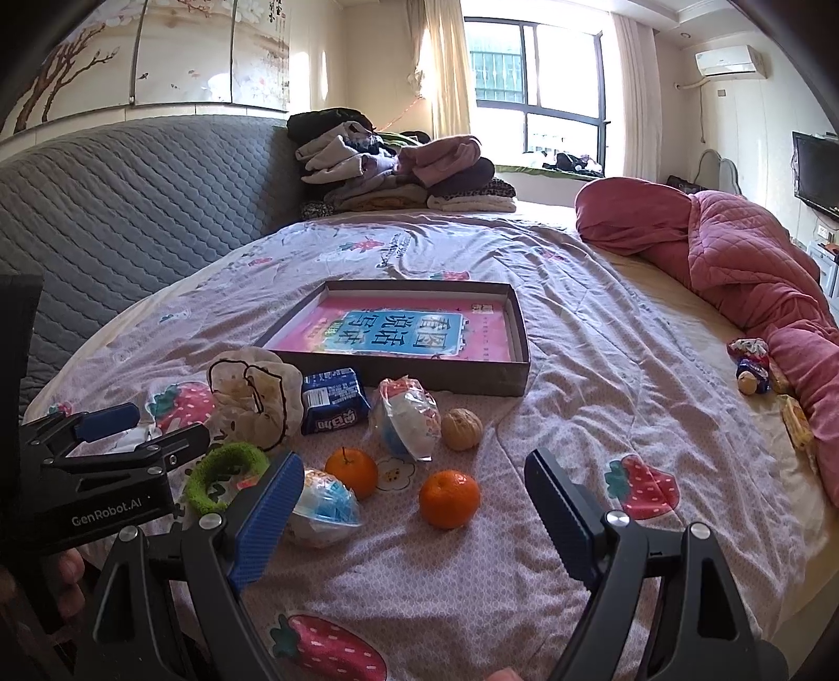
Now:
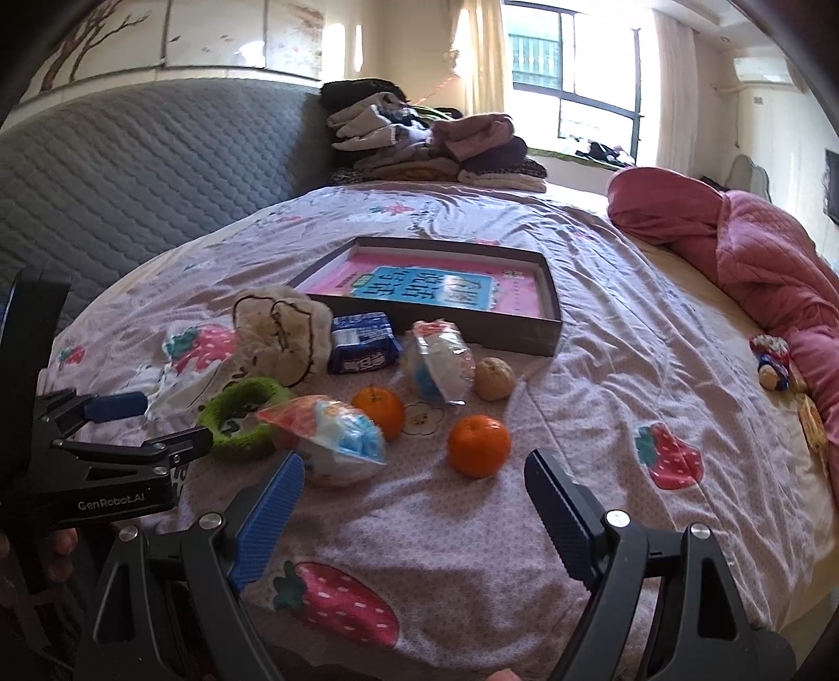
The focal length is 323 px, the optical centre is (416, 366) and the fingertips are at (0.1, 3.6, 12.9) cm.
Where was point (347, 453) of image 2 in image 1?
[323, 520]
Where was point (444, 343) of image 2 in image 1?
[409, 404]
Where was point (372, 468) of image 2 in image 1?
[348, 530]
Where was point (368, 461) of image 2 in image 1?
[343, 525]
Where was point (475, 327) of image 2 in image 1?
[443, 375]
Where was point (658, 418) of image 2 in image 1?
[630, 450]
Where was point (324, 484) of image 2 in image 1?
[306, 546]
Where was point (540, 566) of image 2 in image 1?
[512, 607]
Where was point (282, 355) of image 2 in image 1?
[259, 419]
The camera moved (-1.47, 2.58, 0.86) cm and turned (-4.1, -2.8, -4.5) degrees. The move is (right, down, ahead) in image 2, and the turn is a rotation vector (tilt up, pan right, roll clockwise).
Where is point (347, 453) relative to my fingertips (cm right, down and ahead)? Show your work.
In image 1: (323, 520)
Lens distortion: too large to triangulate
Depth ≈ 16.1 cm
Right of the camera ≈ -3.6 cm
Down from the camera ≈ 4.5 cm
Offset = (right, down, depth) − fingertips = (-3.6, 4.5, 16.1) − (0.1, 3.6, 12.9) = (-3.7, 0.9, 3.2) cm
If I closed now, would that point be between the fingertips? no
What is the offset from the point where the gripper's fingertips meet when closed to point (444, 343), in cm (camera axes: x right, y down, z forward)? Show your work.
In image 1: (409, 404)
Lens distortion: small
With the camera's turn undone = (409, 404) rotated by (4.1, 2.8, 4.5) degrees = (423, 381)
Disparity in y = 381 − 343 = 38 px
Pixels from centre = 381 − 366 = 15 px
Depth = (focal length × move down − pixels from centre × move ahead) ÷ disparity = (323 × 2.58 − 15 × 0.86) ÷ 38 = (833.34 − 12.9) ÷ 38 = 820.44 ÷ 38 = 21.6 cm
Right of the camera = (x − centre x) × depth ÷ focal length = (444 − 416) × 21.6 ÷ 323 = 1.9 cm
Down from the camera = (y − centre y) × depth ÷ focal length = (343 − 366) × 21.6 ÷ 323 = -1.5 cm
Offset = (right, down, depth) − fingertips = (1.9, -1.5, 21.6) − (0.1, 3.6, 12.9) = (1.8, -5.1, 8.7) cm
If I closed now, would that point be between the fingertips? no
